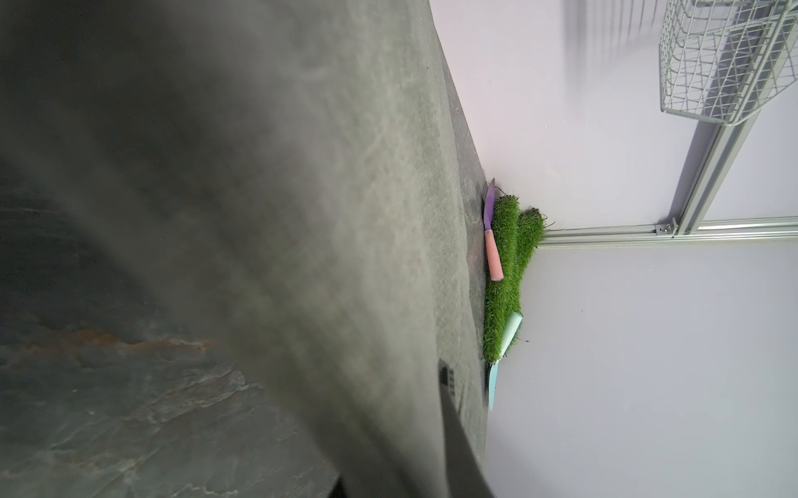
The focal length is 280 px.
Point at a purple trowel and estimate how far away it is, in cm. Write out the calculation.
Position in the image: (494, 263)
Edge pixels: (488, 189), (496, 280)
Size in pixels = sqrt((496 - 488)^2 + (280 - 189)^2) = 91 px
Physical size: about 18.5 cm
Distance = focal length * physical size / size in pixels = 280 * 18.5 / 91 = 56.9 cm
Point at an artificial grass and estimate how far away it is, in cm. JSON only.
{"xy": [500, 301], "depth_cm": 58.5}
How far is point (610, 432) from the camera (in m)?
0.560
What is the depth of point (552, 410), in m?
0.618
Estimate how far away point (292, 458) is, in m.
0.182
